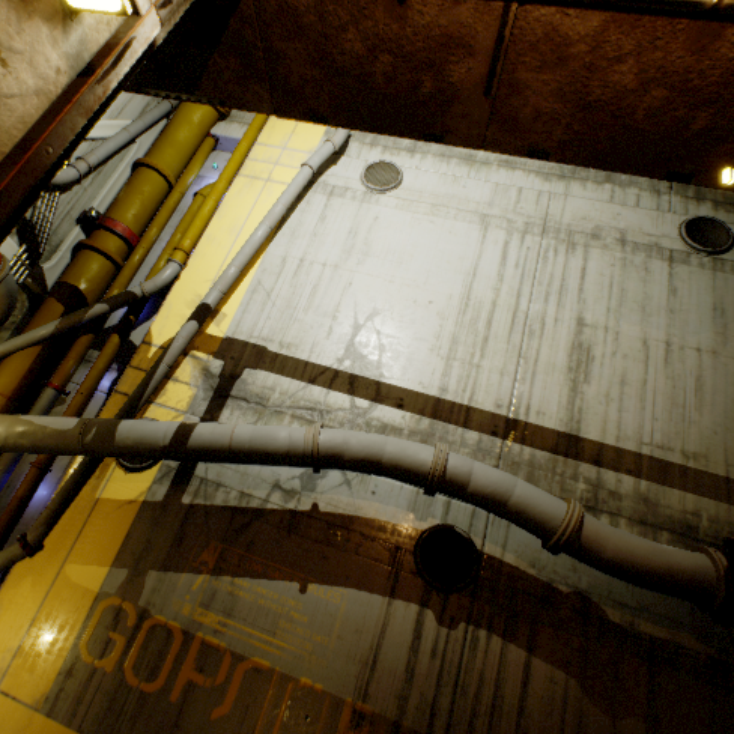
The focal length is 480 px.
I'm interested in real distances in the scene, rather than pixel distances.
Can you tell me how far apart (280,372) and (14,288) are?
441cm

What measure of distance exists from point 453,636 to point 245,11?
6.88 m

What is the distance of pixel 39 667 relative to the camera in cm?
582

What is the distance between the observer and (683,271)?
8384mm

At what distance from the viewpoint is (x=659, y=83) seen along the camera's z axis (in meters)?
3.52

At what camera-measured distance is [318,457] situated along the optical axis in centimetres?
583

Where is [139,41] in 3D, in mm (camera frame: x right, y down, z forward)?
(-812, -1157, 1621)

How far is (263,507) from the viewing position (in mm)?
6688

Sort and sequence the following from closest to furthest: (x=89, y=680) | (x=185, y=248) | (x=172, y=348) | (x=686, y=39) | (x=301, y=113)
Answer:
1. (x=686, y=39)
2. (x=301, y=113)
3. (x=89, y=680)
4. (x=172, y=348)
5. (x=185, y=248)

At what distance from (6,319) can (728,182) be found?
30.9 feet

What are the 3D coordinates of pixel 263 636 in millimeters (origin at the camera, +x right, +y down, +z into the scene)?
(-1313, 3383, 6012)

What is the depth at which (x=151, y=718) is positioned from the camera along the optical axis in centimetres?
562

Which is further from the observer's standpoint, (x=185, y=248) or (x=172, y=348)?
(x=185, y=248)

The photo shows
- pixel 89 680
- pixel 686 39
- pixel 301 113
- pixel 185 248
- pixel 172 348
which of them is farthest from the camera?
pixel 185 248

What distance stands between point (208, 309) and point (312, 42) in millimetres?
4615

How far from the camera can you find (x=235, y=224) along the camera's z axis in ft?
29.3

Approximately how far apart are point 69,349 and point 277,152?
18.5 ft

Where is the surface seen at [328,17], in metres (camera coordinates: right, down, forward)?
(-0.31, -2.70, 3.65)

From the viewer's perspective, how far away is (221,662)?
5.88 metres

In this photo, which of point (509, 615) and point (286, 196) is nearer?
point (509, 615)

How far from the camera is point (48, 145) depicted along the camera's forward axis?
1377 millimetres

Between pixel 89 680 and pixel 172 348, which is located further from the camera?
pixel 172 348

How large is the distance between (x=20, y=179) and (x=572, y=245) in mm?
8744
